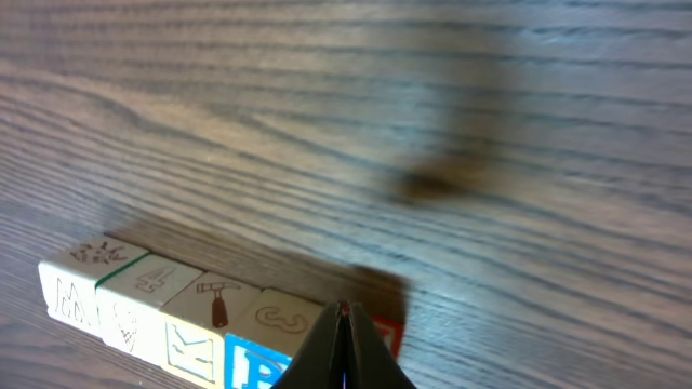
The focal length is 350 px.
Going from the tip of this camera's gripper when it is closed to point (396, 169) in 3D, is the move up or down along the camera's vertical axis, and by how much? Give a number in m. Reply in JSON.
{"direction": "up", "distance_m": 0.043}

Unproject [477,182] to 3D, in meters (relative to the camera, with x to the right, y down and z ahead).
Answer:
(0.043, -0.003, 0.111)

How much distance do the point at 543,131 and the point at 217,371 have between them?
139 millimetres

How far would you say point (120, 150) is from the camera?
15.2 cm

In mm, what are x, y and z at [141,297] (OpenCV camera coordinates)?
(-79, 41, 136)

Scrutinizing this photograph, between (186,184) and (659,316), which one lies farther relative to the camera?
(186,184)

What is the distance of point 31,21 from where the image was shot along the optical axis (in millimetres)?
144

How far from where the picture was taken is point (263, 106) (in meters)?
0.125

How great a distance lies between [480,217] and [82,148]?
0.171 m

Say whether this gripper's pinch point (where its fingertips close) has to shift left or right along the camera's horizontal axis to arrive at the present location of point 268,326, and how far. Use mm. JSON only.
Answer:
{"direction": "left", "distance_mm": 28}

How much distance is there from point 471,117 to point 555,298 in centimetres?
6.6

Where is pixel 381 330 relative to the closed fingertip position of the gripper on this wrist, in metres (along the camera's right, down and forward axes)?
(0.015, 0.017, 0.037)

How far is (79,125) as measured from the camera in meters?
0.154

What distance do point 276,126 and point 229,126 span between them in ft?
0.064

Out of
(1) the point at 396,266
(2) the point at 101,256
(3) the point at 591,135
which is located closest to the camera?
(3) the point at 591,135

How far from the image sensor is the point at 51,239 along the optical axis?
186 millimetres

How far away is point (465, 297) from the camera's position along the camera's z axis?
124 millimetres

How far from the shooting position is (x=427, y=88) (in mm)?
107

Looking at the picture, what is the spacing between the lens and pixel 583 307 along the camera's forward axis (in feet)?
0.371

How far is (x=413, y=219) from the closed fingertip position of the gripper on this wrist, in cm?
4.4

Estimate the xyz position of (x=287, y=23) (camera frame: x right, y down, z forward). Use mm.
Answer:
(-18, -55, 113)

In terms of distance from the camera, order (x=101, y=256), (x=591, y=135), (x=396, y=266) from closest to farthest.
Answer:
(x=591, y=135) → (x=396, y=266) → (x=101, y=256)

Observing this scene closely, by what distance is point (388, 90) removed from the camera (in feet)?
0.362

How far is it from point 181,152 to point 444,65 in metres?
0.106

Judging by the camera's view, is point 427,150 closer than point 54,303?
Yes

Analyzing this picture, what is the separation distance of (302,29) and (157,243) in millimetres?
117

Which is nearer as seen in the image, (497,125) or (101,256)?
(497,125)
